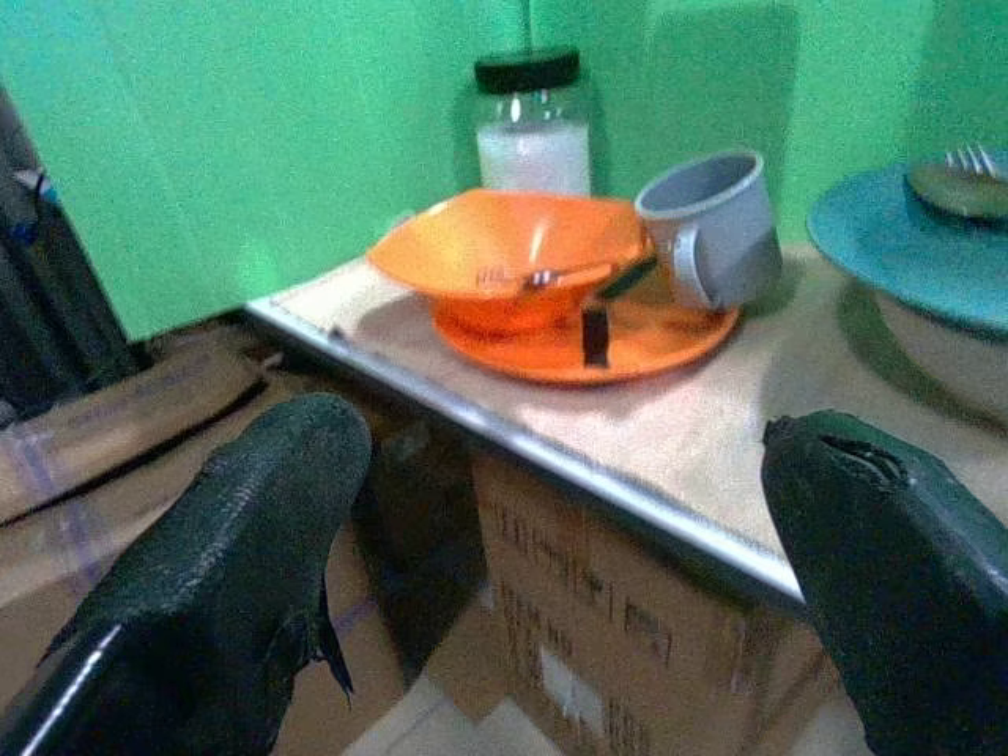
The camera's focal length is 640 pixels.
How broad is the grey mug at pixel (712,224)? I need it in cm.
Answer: About 7.3 centimeters.
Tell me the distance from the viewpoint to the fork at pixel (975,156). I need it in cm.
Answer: About 35.3 centimeters.
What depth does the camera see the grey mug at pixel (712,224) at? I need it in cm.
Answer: About 36.0 centimeters.
